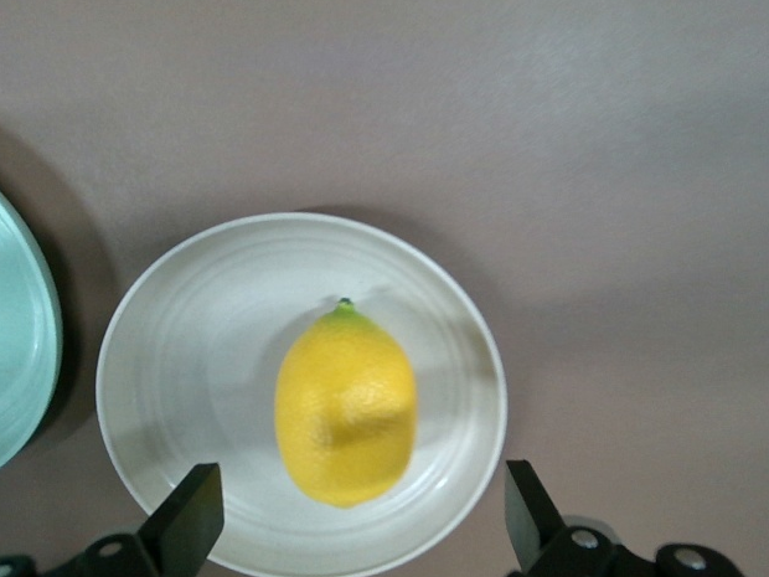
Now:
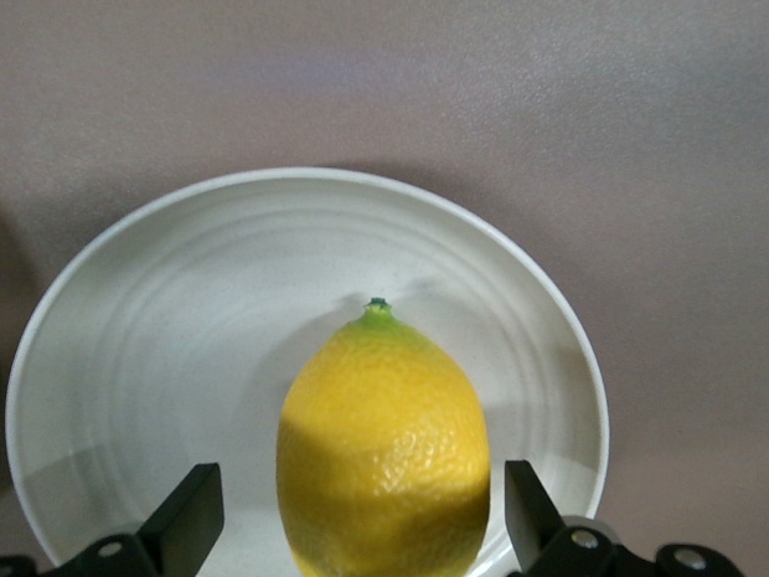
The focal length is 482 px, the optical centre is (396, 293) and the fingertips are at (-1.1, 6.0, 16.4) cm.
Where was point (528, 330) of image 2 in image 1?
[452, 322]
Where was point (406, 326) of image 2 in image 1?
[363, 317]
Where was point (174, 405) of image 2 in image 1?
[205, 372]
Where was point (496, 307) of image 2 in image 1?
[430, 305]
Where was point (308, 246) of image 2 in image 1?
[300, 262]
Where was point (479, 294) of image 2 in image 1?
[418, 297]
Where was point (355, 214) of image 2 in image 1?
[332, 241]
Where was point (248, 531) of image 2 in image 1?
[256, 469]
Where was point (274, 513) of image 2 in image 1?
[274, 450]
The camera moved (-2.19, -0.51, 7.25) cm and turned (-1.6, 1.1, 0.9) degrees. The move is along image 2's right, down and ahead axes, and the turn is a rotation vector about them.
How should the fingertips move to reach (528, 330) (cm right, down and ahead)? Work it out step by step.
Match in image 1: (452, 322)
Lens distortion: small
With the camera's turn undone = (452, 322) rotated by (1.6, -1.1, -0.9) degrees = (443, 308)
Parallax in x = 443 − 528 = -85 px
Pixels from centre = 443 − 396 = 47 px
Depth = (focal length × move right − pixels from centre × move ahead) ÷ parallax = (482 × (-2.19) − 47 × 7.25) ÷ (-85) = (-1055.58 − 340.75) ÷ (-85) = -1396.33 ÷ (-85) = 16.4 cm
Right of the camera = (x − centre x) × depth ÷ focal length = (528 − 396) × 16.4 ÷ 482 = 4.5 cm
Down from the camera = (y − centre y) × depth ÷ focal length = (330 − 293) × 16.4 ÷ 482 = 1.3 cm
From the fingertips = (right, down, depth) − fingertips = (4.5, 1.3, 16.4) − (-1.1, 6.0, 16.4) = (5.6, -4.7, 0.0) cm
Between the fingers? no
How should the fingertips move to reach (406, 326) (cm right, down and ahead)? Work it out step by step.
Match in image 1: (363, 317)
Lens distortion: small
With the camera's turn undone = (363, 317) rotated by (1.6, -1.1, -0.9) degrees = (354, 304)
Parallax in x = 354 − 406 = -52 px
Pixels from centre = 354 − 396 = -42 px
Depth = (focal length × move right − pixels from centre × move ahead) ÷ parallax = (482 × (-2.19) − (-42) × 7.25) ÷ (-52) = (-1055.58 − (-304.5)) ÷ (-52) = -751.08 ÷ (-52) = 14.4 cm
Right of the camera = (x − centre x) × depth ÷ focal length = (406 − 396) × 14.4 ÷ 482 = 0.3 cm
Down from the camera = (y − centre y) × depth ÷ focal length = (326 − 293) × 14.4 ÷ 482 = 1.0 cm
From the fingertips = (right, down, depth) − fingertips = (0.3, 1.0, 14.4) − (-1.1, 6.0, 16.4) = (1.4, -5.0, -2.0) cm
Between the fingers? no
